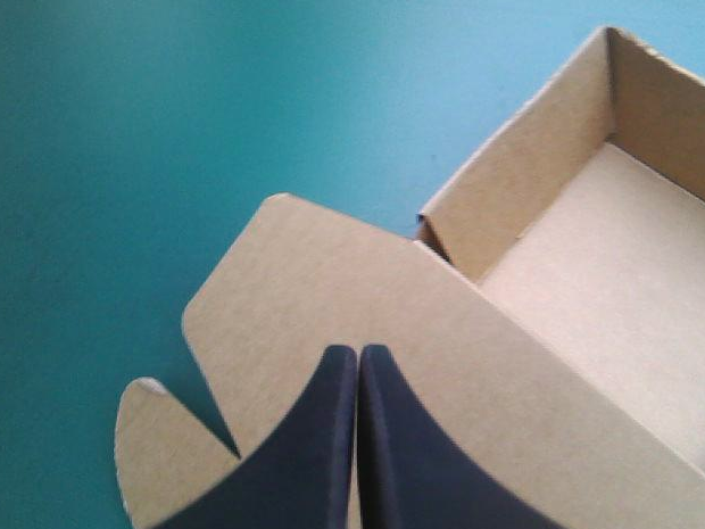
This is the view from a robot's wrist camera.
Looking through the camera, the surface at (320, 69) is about 51.1 cm away.
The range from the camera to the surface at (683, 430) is 37.5 cm.
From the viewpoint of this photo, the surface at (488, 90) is 48.2 cm away.
